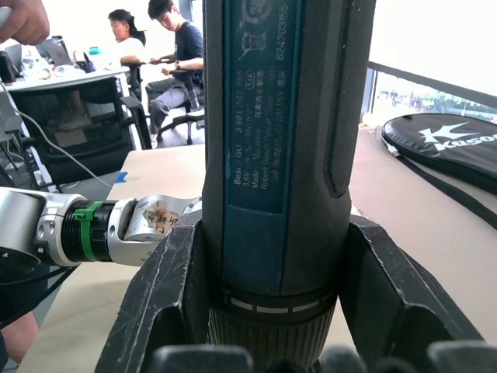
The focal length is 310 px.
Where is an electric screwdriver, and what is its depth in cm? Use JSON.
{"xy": [285, 81], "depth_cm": 5.9}
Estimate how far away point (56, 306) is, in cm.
32.1
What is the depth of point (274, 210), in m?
0.066
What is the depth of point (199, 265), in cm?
7.1
